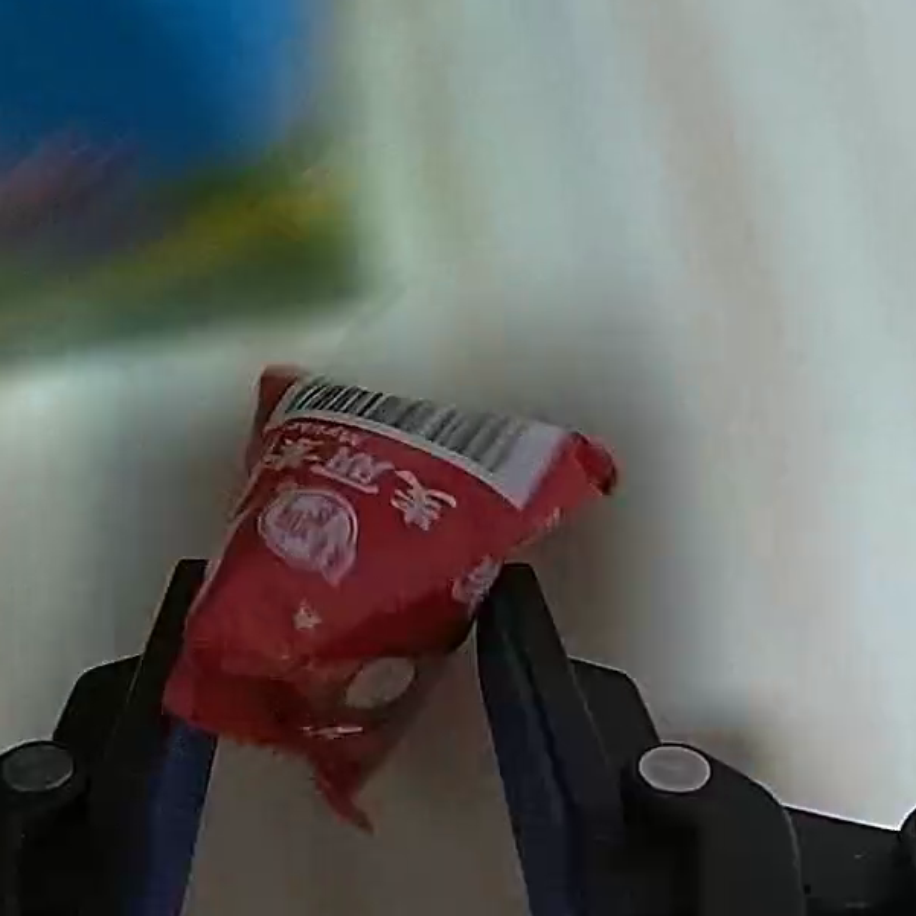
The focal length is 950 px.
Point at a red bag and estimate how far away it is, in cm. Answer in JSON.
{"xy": [378, 512], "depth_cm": 10.1}
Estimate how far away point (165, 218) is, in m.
0.123
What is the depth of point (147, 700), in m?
0.090
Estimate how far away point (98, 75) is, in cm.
9.0
